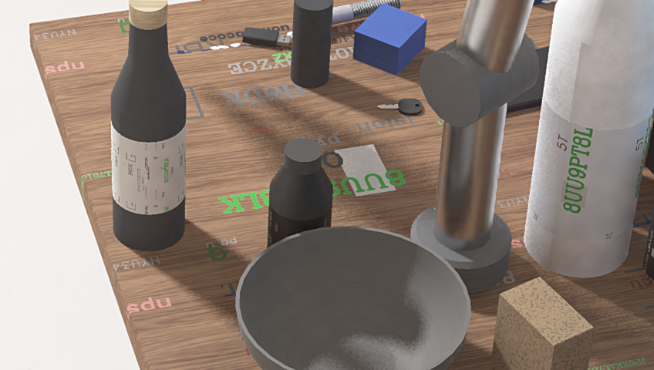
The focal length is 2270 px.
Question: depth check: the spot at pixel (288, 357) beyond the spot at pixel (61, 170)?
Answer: no

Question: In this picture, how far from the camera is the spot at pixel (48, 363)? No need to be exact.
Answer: approximately 2.9m

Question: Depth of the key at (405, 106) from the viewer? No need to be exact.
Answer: approximately 2.0m

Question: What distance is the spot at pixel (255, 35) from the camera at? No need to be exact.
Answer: approximately 2.1m

